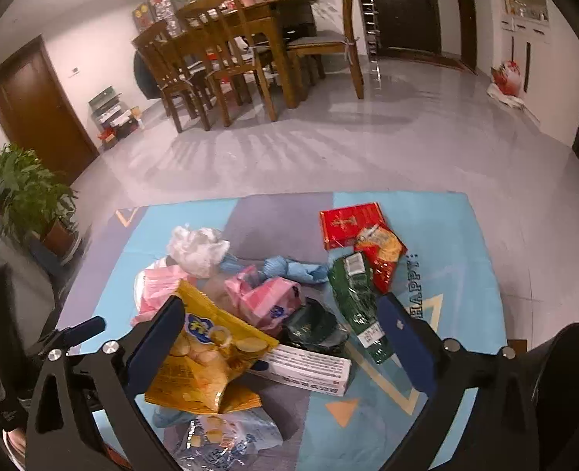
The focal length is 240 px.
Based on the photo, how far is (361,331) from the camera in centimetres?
21.3

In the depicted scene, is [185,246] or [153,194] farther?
[153,194]

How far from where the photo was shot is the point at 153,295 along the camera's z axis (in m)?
0.264

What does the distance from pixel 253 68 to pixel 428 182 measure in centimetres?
111.2

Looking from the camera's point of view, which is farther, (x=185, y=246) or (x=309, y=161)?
(x=309, y=161)

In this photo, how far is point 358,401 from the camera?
7.74 inches

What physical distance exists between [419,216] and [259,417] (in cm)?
34.5

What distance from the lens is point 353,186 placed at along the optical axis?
2.820ft

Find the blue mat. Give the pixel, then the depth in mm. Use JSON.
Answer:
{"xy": [459, 249], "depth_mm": 273}

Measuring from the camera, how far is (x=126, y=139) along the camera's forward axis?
7.388ft

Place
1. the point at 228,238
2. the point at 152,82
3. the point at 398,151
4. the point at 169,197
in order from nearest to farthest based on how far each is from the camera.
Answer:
the point at 228,238
the point at 398,151
the point at 169,197
the point at 152,82

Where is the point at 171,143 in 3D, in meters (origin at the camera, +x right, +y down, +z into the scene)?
(-0.913, -0.711, 1.582)

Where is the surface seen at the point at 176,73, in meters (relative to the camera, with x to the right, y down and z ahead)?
(-0.812, -1.166, 1.266)

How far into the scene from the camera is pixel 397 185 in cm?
81.6

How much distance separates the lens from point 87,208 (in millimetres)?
1404

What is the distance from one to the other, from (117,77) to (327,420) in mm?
3753

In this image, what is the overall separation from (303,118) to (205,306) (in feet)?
4.468

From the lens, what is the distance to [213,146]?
133.8 cm
